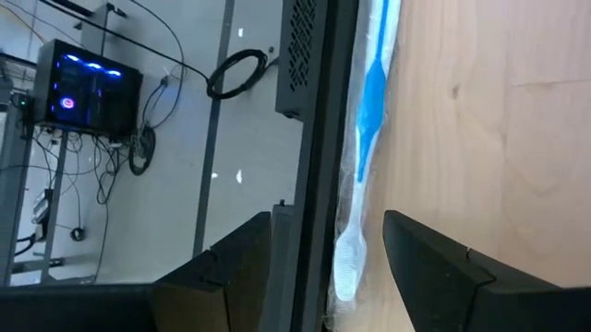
The distance separating the toothbrush from the fingertips is 3.1 inches.
